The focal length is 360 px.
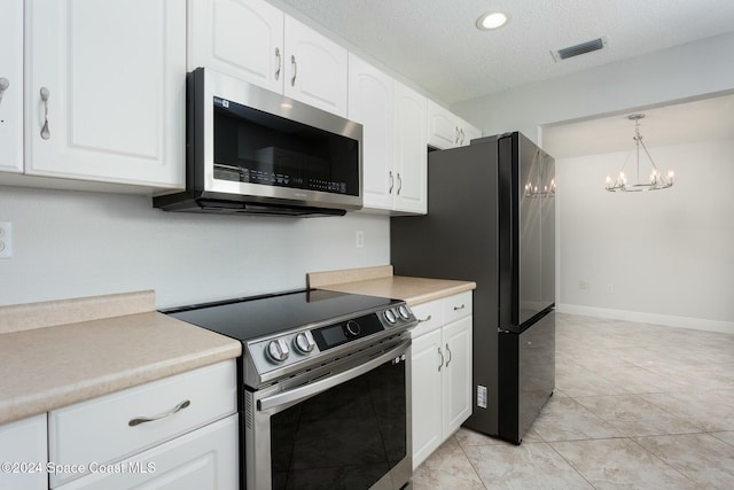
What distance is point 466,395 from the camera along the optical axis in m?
2.12

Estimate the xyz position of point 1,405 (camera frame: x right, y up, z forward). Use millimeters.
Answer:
(-639, -281, 633)

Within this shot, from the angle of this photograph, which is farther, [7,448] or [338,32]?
[338,32]

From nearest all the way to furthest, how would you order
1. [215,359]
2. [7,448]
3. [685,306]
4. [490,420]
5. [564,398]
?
[7,448] < [215,359] < [490,420] < [564,398] < [685,306]

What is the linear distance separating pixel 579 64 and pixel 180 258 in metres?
2.94

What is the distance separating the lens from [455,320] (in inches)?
79.7

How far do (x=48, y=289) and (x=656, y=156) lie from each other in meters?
6.32

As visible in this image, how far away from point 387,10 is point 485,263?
1539mm

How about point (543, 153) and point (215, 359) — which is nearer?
point (215, 359)

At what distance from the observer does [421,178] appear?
2.31 m

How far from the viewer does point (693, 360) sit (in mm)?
3449

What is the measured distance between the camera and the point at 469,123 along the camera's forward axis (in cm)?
316

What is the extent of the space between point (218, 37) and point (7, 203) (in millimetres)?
854

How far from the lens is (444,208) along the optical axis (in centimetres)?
229

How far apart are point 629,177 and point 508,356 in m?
4.55

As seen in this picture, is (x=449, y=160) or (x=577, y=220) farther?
(x=577, y=220)

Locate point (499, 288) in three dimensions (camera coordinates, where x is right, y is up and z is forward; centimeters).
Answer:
(76, -25, 207)

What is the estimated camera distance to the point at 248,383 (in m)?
0.99

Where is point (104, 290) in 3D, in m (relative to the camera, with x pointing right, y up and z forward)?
(-0.93, -0.16, 1.28)

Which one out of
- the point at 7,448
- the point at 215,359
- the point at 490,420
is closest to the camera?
the point at 7,448

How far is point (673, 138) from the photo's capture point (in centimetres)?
441

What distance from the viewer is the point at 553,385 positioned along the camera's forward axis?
2.63 meters

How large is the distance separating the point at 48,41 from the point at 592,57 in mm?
3003
